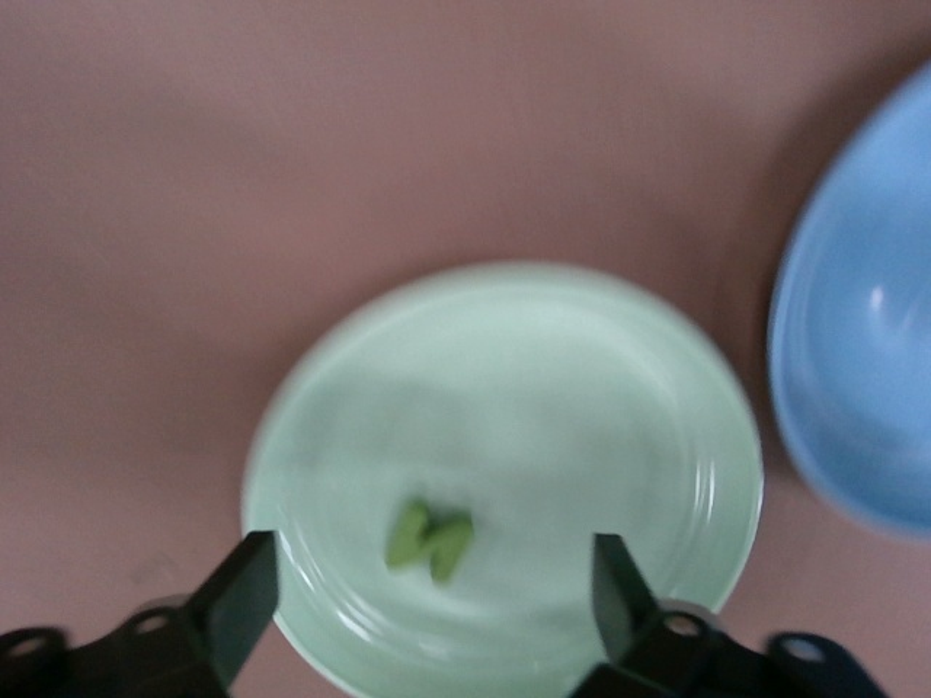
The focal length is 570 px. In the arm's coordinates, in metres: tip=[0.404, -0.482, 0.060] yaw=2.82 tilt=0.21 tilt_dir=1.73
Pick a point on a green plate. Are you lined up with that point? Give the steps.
Green plate: at (541, 399)
Going straight down, the gripper lands at: (428, 465)
Error right in the picture ≈ 0.046 m
Error up in the picture ≈ 0.027 m
Picture right, in the arm's axes = (cos(yaw), sin(yaw)) = (cos(2.82), sin(2.82)) = (-0.949, 0.316)
Picture up, in the arm's axes = (-sin(yaw), cos(yaw)) = (-0.316, -0.949)
Move = error right × picture right + error up × picture up = 0.046 × (-0.949, 0.316) + 0.027 × (-0.316, -0.949) = (-0.052, -0.011) m
Target = tip + move = (0.404, -0.482) + (-0.052, -0.011) = (0.352, -0.493) m
Length of the move = √((-0.052)² + (-0.011)²) = 0.053 m
Lined up (within 0.02 m)? 0.053 ≥ 0.02, so no
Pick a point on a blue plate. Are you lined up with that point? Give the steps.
Blue plate: at (851, 304)
Going straight down, the gripper lands at: (428, 465)
Error right in the picture ≈ 0.169 m
Error up in the picture ≈ 0.062 m
Picture right, in the arm's axes = (cos(yaw), sin(yaw)) = (cos(2.82), sin(2.82)) = (-0.949, 0.316)
Picture up, in the arm's axes = (-sin(yaw), cos(yaw)) = (-0.316, -0.949)
Move = error right × picture right + error up × picture up = 0.169 × (-0.949, 0.316) + 0.062 × (-0.316, -0.949) = (-0.180, -0.005) m
Target = tip + move = (0.404, -0.482) + (-0.180, -0.005) = (0.224, -0.487) m
Length of the move = √((-0.180)² + (-0.005)²) = 0.180 m
Lined up (within 0.02 m)? 0.180 ≥ 0.02, so no
